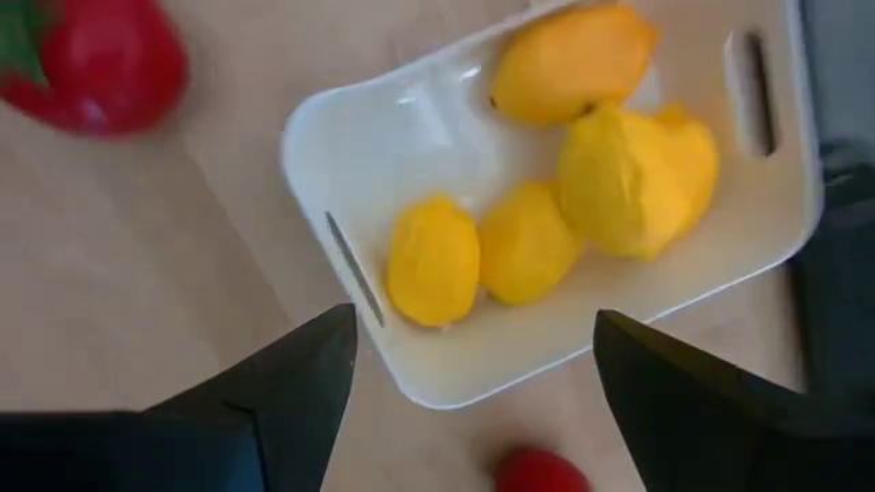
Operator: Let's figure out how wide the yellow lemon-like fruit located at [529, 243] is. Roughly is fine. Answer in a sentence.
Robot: I'd estimate 5cm.
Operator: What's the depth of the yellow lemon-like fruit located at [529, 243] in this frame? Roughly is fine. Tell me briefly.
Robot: Approximately 20cm.
